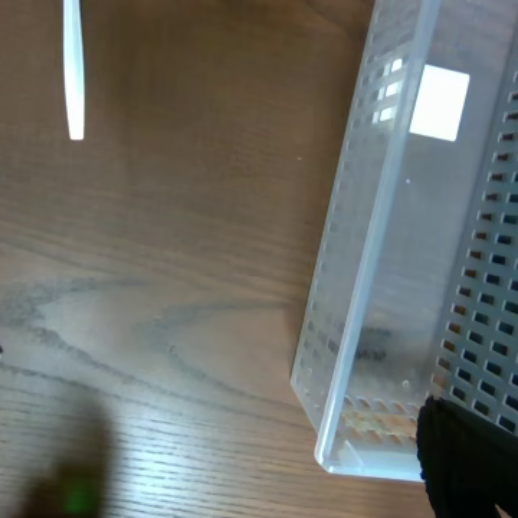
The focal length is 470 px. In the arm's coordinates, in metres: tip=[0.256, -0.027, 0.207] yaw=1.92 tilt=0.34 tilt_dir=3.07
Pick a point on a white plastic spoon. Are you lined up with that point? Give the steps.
White plastic spoon: at (72, 52)
Where the gripper would land: (143, 262)
Gap right in the picture ≈ -0.043 m
Gap up in the picture ≈ 0.131 m
Picture right, in the arm's axes = (cos(yaw), sin(yaw)) = (cos(1.92), sin(1.92)) = (-0.342, 0.940)
Picture up, in the arm's axes = (-sin(yaw), cos(yaw)) = (-0.940, -0.342)
Move = gap right * picture right + gap up * picture up = -0.043 * (-0.342, 0.940) + 0.131 * (-0.940, -0.342) = (-0.108, -0.085) m
New position = tip + move = (0.256, -0.027) + (-0.108, -0.085) = (0.148, -0.112) m
Length of the move = sqrt((-0.108)^2 + (-0.085)^2) = 0.137 m
Lined up (within 0.02 m)? 0.137 >= 0.02, so no
